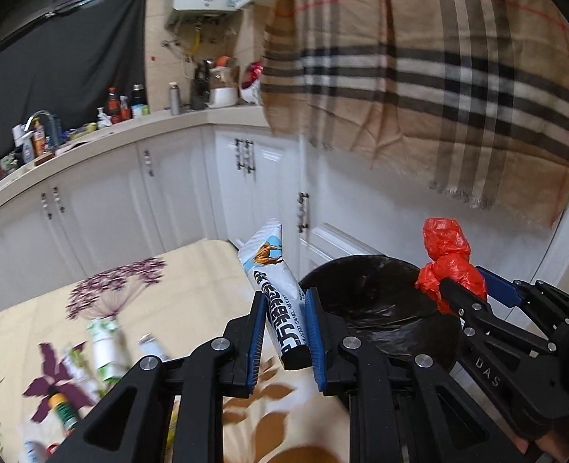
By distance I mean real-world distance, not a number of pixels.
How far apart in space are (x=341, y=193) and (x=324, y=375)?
0.50m

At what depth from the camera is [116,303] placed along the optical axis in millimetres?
232

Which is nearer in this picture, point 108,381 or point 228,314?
point 108,381

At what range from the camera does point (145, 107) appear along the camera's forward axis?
1.15m

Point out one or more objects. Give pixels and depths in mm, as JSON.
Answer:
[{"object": "red bag", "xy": [450, 258], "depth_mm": 155}, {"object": "floral tablecloth", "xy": [189, 285], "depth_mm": 265}, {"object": "black-lined trash bin", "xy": [375, 300], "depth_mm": 438}]

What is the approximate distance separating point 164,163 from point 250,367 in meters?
1.04

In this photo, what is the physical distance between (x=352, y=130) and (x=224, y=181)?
2.612ft

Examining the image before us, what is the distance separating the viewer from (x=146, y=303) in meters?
0.24

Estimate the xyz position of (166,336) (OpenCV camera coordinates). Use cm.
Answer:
(-11.9, 10.4, 20.1)

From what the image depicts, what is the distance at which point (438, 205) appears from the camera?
34.6cm

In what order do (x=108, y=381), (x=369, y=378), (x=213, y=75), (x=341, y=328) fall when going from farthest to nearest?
(x=213, y=75) > (x=108, y=381) > (x=341, y=328) > (x=369, y=378)

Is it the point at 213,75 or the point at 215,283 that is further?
the point at 213,75

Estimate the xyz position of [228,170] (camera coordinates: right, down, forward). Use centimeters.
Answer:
(-23.9, -26.3, 97.7)

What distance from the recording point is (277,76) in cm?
43.8

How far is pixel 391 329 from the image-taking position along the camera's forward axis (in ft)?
1.22

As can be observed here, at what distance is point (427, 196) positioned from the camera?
0.36 m

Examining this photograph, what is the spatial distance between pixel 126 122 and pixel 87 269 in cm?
90.7

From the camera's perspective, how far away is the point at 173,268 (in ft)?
0.95
